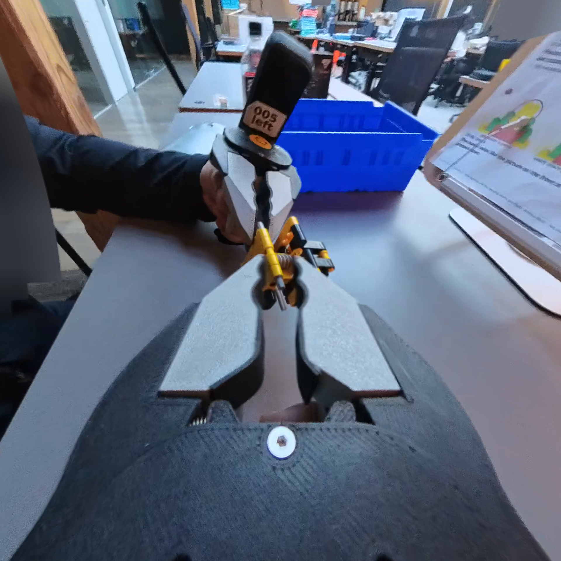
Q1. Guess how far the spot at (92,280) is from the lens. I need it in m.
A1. about 0.276 meters

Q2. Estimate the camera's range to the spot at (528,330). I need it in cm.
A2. about 25.5 centimeters

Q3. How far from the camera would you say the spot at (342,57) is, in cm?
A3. about 434.2 centimeters

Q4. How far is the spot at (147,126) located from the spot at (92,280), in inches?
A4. about 145.3 inches

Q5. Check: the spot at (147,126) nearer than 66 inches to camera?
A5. no

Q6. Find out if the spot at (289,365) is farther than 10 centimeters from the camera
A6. yes

